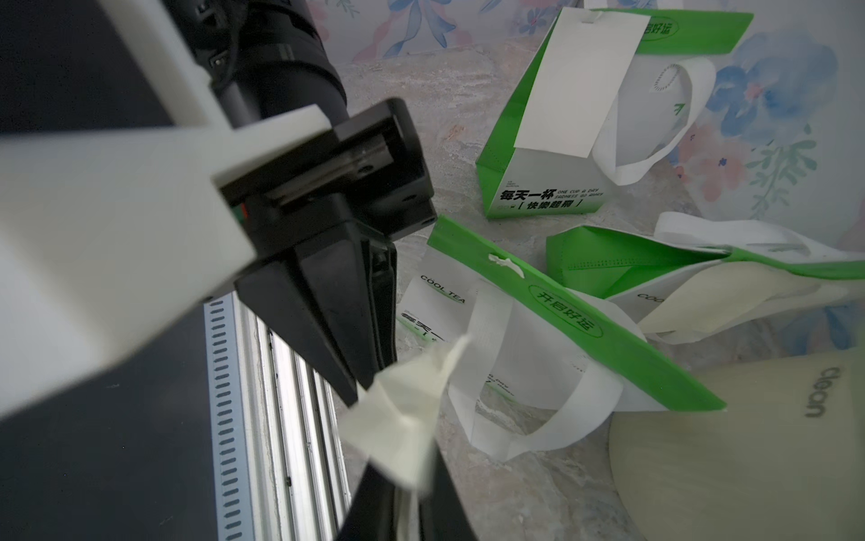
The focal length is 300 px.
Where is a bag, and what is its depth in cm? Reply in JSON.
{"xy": [692, 280], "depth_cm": 25.4}
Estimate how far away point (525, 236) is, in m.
0.518
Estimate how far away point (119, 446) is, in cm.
37.5
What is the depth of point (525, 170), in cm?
41.9
